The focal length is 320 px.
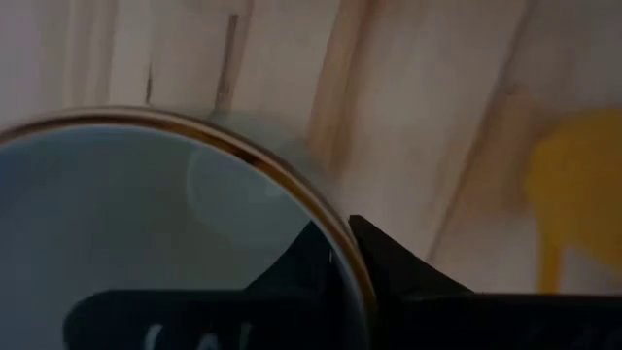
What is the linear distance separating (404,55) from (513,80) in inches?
2.46

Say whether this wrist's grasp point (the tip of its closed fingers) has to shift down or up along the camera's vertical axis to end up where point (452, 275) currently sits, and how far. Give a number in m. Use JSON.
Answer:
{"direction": "down", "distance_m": 0.044}

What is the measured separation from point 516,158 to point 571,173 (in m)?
0.032

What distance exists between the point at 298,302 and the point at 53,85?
8.24 inches

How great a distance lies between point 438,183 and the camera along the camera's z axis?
0.187 m

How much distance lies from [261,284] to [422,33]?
0.523 ft

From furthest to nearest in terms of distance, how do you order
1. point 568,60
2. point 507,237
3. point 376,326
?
point 507,237
point 568,60
point 376,326

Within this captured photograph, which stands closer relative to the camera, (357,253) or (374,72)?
(357,253)

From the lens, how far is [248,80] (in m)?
0.173

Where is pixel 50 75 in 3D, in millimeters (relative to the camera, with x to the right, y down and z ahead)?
(-146, -57, 173)

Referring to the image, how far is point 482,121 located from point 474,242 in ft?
0.246

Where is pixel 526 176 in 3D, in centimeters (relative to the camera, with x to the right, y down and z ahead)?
(12.6, -0.1, 18.4)

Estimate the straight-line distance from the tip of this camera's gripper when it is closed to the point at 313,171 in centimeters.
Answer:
8.1

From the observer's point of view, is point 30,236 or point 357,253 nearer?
point 357,253

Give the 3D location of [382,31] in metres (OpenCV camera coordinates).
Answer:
(0.037, -0.078, 0.167)

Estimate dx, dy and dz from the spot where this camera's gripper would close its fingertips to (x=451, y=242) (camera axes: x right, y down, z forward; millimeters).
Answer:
(76, 21, 87)

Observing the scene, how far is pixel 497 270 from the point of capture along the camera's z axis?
7.88 inches

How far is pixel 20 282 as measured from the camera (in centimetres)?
10.8

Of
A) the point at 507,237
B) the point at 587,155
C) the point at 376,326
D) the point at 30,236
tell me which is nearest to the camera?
the point at 376,326

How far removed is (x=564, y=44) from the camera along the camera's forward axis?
167 mm

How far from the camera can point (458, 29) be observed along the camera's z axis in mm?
166

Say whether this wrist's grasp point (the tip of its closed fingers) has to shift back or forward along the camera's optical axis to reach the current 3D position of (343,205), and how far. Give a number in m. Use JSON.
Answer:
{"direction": "forward", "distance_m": 0.081}

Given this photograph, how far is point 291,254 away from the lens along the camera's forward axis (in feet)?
0.248

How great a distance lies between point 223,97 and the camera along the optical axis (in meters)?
0.176

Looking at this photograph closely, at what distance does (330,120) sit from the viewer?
0.179 meters

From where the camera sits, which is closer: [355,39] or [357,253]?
[357,253]

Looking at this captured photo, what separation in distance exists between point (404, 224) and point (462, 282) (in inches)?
2.23
